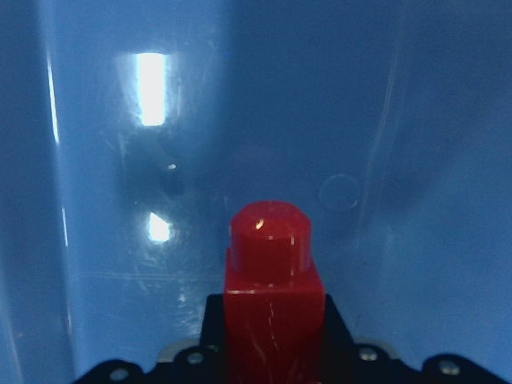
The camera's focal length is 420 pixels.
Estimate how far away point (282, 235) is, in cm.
12.9
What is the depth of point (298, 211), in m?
0.139
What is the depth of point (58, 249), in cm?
16.1
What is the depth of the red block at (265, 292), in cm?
12.9
